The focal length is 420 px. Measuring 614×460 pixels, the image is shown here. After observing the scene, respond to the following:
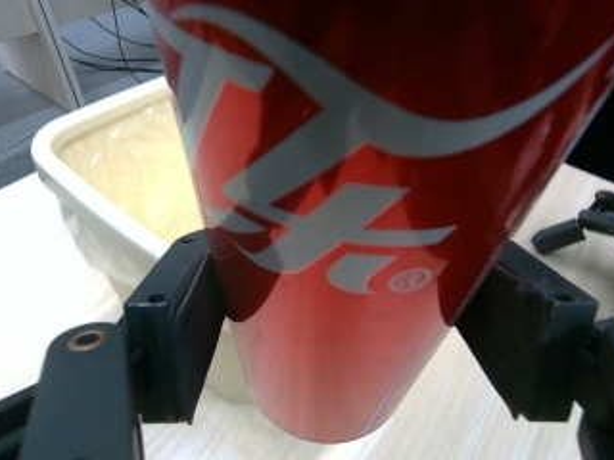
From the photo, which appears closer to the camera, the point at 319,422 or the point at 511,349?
the point at 511,349

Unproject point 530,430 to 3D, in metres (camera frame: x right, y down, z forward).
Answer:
(0.150, 0.135, 0.277)

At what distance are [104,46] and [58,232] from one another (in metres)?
1.940

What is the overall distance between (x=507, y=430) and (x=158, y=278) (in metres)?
0.285

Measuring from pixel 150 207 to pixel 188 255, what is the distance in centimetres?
23.1

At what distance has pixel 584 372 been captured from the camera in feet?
0.221

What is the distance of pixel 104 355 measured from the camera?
6.1cm

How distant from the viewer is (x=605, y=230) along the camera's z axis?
0.340m

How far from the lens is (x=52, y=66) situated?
147.3 cm

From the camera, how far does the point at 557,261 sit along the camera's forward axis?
380 mm

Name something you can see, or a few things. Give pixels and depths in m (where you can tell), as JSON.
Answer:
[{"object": "bin", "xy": [106, 181], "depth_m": 0.261}, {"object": "can", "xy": [332, 209]}]

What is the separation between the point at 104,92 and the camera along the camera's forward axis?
1.679 meters

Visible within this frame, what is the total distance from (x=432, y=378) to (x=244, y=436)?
137mm

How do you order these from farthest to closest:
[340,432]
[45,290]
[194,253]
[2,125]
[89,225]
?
[2,125] → [45,290] → [89,225] → [340,432] → [194,253]

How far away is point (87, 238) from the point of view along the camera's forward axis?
0.209 m

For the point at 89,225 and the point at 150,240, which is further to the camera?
the point at 89,225

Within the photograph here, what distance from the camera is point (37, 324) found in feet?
1.007

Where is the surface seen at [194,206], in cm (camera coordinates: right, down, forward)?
(-9.0, -1.9, 33.4)
